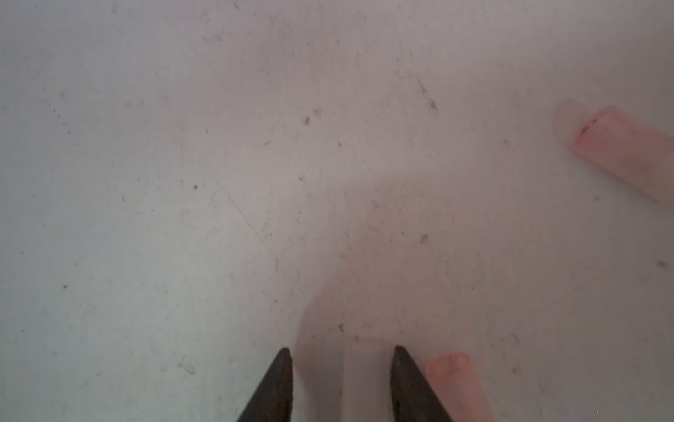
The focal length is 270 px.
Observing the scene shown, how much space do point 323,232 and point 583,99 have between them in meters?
0.11

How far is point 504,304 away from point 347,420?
2.79 inches

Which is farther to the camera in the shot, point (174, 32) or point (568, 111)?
point (174, 32)

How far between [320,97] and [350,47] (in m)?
0.03

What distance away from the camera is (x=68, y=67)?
13.6 centimetres

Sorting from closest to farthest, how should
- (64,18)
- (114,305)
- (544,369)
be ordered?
(544,369), (114,305), (64,18)

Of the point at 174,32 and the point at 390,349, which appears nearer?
the point at 390,349

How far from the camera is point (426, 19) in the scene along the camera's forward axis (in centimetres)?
11.4

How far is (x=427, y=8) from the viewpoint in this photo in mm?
115

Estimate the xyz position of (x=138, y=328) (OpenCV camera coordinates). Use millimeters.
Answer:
(-83, 46, 116)

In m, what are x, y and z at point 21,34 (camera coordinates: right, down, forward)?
(-0.165, -0.086, 0.142)

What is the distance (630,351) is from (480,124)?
88 mm

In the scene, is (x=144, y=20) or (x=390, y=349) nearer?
(x=390, y=349)

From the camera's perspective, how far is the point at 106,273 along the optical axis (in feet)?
0.40

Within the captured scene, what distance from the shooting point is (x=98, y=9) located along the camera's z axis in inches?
5.42

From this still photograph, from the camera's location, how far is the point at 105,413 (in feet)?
0.38

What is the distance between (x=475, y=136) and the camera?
0.11 m

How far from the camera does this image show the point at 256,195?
116 millimetres

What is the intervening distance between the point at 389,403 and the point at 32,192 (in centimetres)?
18.2

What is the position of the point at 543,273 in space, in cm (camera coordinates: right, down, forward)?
(7.4, 2.1, 9.8)

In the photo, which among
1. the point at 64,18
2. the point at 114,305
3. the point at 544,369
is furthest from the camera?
the point at 64,18

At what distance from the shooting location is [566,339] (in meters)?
0.10

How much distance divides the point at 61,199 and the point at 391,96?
0.511 ft
